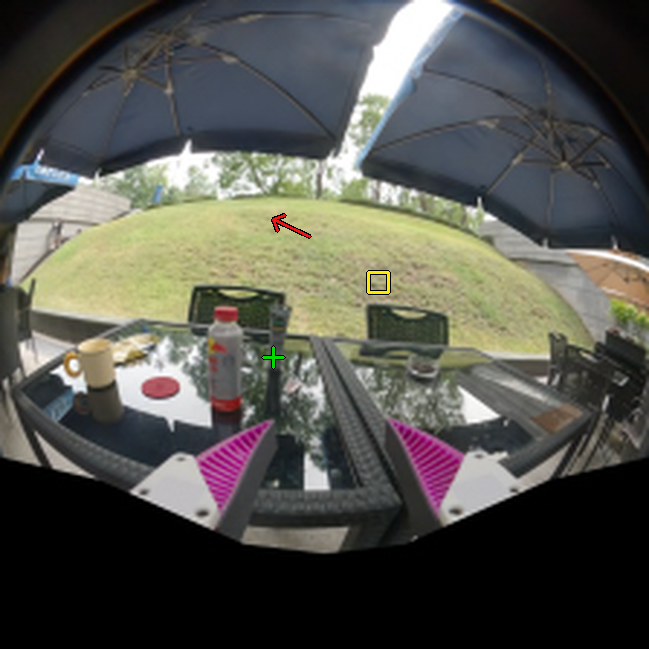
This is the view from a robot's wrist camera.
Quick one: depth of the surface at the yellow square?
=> 375 centimeters
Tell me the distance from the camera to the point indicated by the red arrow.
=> 421 centimeters
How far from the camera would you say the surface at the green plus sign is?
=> 61 centimeters
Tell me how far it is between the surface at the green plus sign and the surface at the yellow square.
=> 334 centimeters
